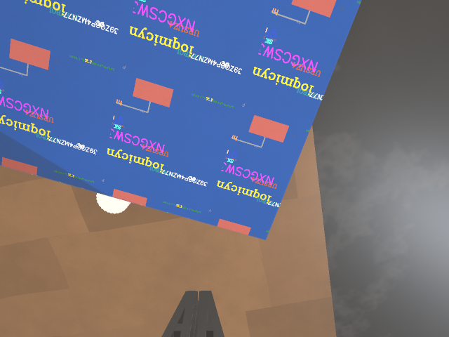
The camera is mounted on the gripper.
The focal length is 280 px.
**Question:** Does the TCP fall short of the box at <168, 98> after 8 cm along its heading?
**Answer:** No.

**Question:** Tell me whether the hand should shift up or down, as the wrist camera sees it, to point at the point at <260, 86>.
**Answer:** Up.

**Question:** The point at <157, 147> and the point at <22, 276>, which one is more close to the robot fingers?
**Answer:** The point at <157, 147>.

